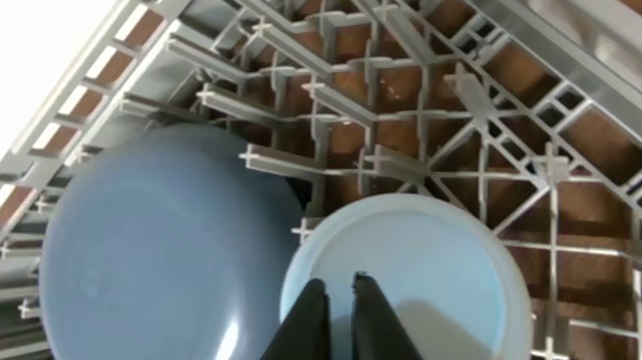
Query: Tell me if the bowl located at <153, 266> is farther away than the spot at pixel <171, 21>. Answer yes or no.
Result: no
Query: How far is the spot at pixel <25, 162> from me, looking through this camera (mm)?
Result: 358 millimetres
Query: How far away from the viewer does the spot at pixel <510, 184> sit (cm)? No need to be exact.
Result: 26 centimetres
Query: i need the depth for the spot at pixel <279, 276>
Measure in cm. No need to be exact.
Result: 26 centimetres
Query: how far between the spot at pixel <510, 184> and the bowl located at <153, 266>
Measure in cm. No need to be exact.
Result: 21 centimetres
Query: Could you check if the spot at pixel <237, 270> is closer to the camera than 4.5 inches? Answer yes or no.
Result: no
